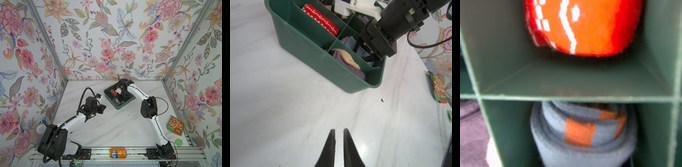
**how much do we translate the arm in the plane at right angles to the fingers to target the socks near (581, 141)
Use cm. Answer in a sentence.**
0.1 centimeters to the right and 4.2 centimeters up should do it.

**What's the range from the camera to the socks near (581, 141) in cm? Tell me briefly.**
Estimated at 5.1 centimeters.

